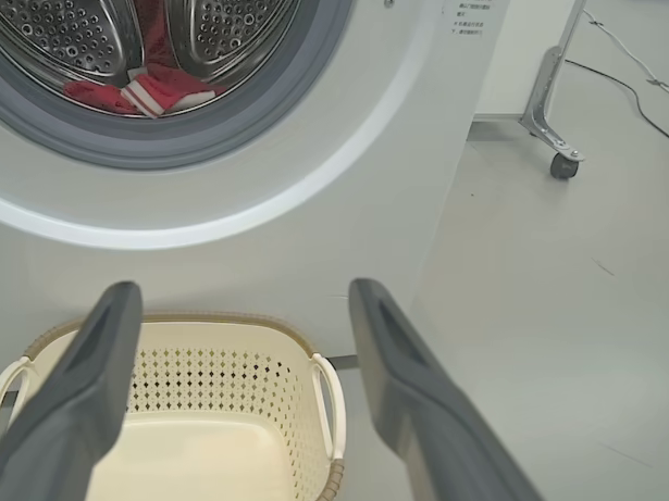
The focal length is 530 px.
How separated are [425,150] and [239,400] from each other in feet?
1.108

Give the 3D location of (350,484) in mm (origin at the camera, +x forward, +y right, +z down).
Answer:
(609, 17, 262)

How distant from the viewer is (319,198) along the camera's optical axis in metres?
0.533

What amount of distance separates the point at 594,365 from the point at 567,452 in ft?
0.541

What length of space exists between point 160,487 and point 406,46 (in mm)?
475

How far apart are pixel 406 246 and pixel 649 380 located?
1.474ft

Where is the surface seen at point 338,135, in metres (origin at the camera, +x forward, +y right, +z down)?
(0.493, 0.003, -0.107)

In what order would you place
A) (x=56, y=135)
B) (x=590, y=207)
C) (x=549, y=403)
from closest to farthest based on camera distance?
(x=56, y=135), (x=549, y=403), (x=590, y=207)

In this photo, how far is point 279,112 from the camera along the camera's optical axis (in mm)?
468

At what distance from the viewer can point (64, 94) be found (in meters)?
0.405

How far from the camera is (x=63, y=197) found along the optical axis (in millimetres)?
454

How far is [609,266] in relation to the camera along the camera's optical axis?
3.305 feet

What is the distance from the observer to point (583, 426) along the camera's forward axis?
72.3cm

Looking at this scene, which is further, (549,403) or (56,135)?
(549,403)

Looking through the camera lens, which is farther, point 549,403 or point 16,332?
point 549,403

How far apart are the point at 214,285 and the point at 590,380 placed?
0.538 metres

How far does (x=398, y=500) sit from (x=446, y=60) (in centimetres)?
46.8

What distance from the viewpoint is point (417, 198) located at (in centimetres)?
56.0

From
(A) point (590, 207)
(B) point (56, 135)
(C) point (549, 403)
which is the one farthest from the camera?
(A) point (590, 207)

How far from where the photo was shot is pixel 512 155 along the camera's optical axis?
1.264 meters

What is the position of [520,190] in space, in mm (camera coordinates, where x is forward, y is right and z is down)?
(1153, 371, -123)

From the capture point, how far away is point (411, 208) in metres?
0.567

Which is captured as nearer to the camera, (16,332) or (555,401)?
(16,332)
